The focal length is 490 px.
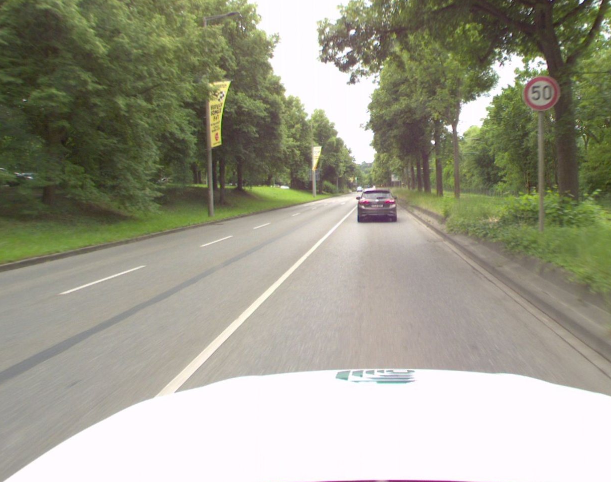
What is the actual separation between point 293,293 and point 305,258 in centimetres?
354

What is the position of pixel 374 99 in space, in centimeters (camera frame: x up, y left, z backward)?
(992, -497, -3338)

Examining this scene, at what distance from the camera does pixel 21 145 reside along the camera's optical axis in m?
17.5

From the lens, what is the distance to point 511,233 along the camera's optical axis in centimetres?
849

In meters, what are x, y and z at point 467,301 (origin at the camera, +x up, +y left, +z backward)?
(-0.78, -2.14, -6.25)

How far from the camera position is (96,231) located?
1852cm

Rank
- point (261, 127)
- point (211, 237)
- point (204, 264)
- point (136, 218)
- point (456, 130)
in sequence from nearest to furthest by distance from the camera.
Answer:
1. point (204, 264)
2. point (211, 237)
3. point (136, 218)
4. point (456, 130)
5. point (261, 127)

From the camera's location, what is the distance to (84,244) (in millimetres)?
14798

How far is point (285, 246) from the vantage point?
12980 millimetres

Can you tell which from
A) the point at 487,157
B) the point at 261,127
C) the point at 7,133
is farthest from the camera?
the point at 487,157

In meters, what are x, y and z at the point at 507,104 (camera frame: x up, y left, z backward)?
(15.78, -24.02, -53.57)

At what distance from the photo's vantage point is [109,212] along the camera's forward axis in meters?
24.1

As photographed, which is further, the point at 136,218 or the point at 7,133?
the point at 136,218

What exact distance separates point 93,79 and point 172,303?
12.6 metres

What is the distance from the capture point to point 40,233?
54.8 ft

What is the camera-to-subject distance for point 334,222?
21293 millimetres

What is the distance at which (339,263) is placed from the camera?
32.5 ft

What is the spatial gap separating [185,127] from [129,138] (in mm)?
6084

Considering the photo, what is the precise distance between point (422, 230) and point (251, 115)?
20.5 metres

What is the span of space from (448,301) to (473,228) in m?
5.94

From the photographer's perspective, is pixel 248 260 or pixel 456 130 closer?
pixel 248 260

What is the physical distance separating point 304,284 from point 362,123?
35337 mm

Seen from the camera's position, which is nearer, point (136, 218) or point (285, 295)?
point (285, 295)
